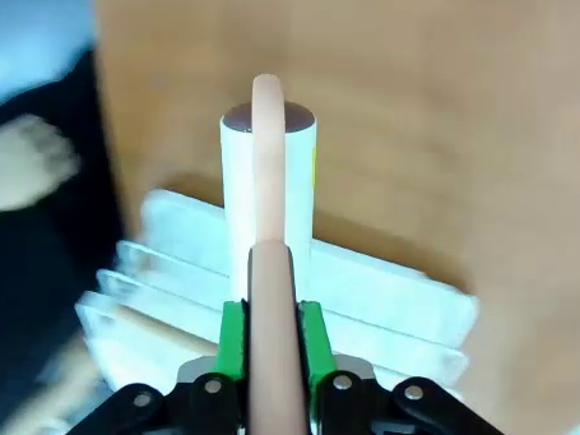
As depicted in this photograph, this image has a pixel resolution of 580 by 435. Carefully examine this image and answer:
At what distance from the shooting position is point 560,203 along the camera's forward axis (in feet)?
0.989

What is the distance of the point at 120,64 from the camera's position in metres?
0.371

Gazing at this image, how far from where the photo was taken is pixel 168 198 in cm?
43.9

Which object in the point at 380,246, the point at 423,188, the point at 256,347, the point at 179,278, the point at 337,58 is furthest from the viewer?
the point at 179,278

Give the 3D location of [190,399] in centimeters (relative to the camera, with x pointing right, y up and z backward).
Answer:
(-2.4, -4.4, -10.5)

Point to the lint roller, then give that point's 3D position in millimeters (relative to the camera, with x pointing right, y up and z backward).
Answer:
[268,188], at (-8, 11, -175)

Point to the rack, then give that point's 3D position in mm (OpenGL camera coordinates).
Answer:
(394,296), at (94, -72, -406)

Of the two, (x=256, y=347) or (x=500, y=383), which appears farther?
(x=500, y=383)

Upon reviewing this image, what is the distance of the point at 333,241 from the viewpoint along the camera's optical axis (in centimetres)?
41.5

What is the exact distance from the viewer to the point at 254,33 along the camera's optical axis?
30.9 cm

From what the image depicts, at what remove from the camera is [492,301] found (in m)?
0.390

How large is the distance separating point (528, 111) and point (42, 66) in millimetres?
1700

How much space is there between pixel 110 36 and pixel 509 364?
0.505m

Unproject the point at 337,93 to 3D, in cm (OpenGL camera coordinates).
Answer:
(3.3, 8.7, -31.7)

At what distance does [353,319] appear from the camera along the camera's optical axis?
1.383ft

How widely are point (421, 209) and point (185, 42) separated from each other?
227 mm

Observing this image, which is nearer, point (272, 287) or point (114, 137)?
point (272, 287)

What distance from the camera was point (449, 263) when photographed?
38.1cm

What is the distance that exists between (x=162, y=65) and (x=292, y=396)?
31.5 centimetres
